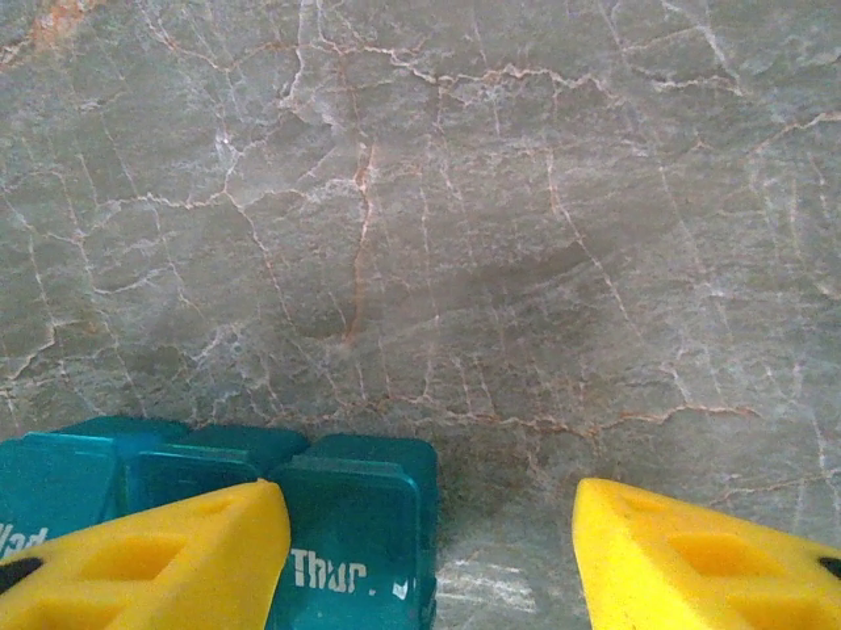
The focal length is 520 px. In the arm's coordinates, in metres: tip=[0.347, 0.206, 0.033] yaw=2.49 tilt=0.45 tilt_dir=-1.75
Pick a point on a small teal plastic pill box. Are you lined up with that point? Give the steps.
Small teal plastic pill box: at (360, 492)
Going straight down, the gripper lands at: (427, 503)
Error right in the picture ≈ -0.012 m
Error up in the picture ≈ 0.004 m
Picture right, in the arm's axes = (cos(yaw), sin(yaw)) = (cos(2.49), sin(2.49)) = (-0.795, 0.606)
Picture up, in the arm's axes = (-sin(yaw), cos(yaw)) = (-0.606, -0.795)
Move = error right × picture right + error up × picture up = -0.012 × (-0.795, 0.606) + 0.004 × (-0.606, -0.795) = (0.007, -0.010) m
Target = tip + move = (0.347, 0.206) + (0.007, -0.010) = (0.354, 0.196) m
Length of the move = √(0.007² + (-0.010)²) = 0.012 m
Lined up (within 0.02 m)? 0.012 < 0.02, so yes
